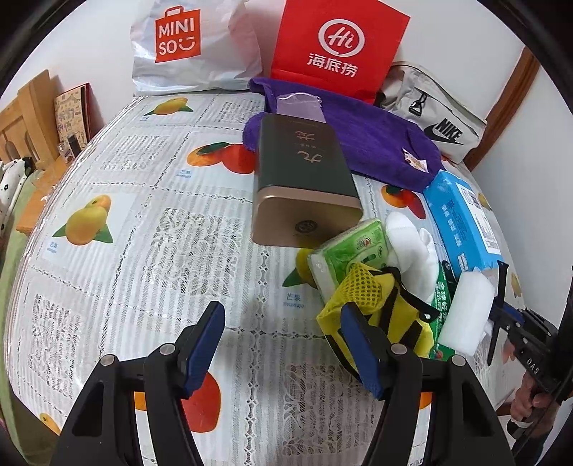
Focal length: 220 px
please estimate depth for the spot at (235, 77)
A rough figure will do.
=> approx. 12 inches
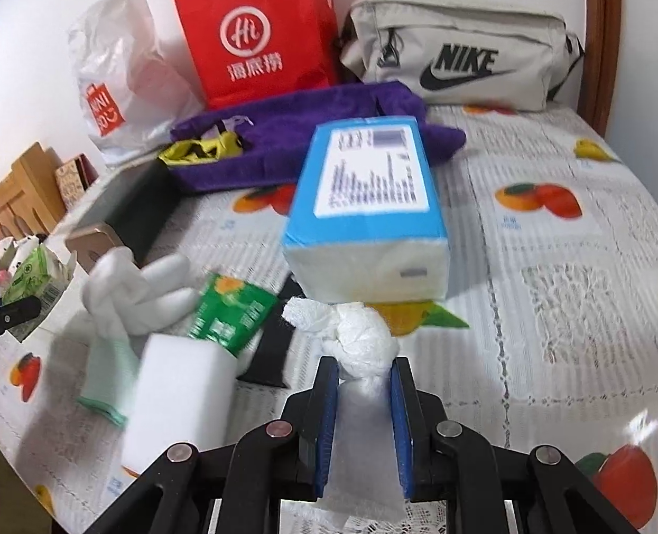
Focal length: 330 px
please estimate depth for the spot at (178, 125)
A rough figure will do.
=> approx. 18 inches
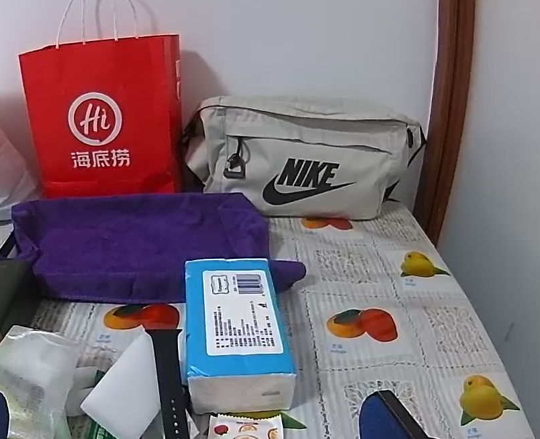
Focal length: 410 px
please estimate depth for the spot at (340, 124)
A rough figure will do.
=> approx. 25 inches
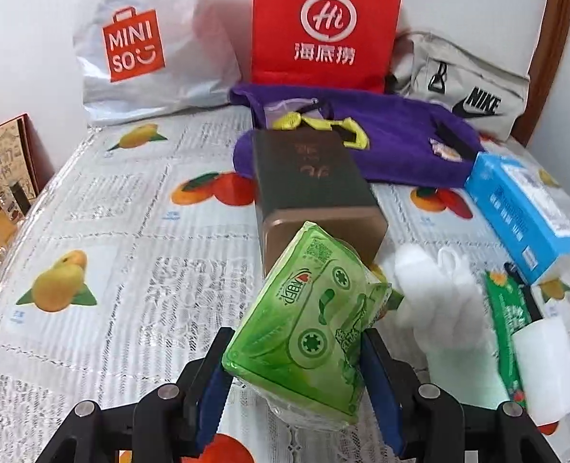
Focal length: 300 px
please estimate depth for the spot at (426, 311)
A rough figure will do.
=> approx. 6 inches
